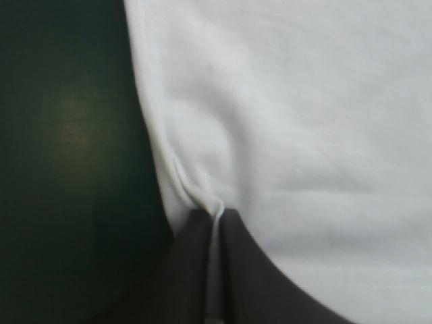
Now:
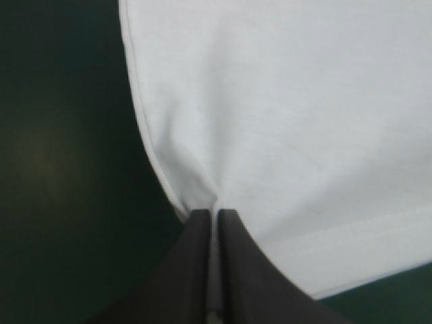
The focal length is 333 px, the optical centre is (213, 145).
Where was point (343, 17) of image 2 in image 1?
out of view
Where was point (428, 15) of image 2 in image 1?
out of view
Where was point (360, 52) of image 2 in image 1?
out of view
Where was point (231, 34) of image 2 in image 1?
out of view
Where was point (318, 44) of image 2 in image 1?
out of view
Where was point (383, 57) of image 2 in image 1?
out of view
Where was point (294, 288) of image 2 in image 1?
on the gripper
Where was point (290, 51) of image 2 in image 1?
out of view
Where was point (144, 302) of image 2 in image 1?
on the gripper
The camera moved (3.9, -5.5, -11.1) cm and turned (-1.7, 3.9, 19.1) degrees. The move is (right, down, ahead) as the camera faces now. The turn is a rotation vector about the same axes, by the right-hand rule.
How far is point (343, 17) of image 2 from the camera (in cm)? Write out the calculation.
Same point in image 1: out of view, so can't triangulate
Depth ≈ 21.1 cm
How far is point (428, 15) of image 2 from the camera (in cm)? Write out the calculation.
Same point in image 1: out of view, so can't triangulate
Depth ≈ 21.5 cm
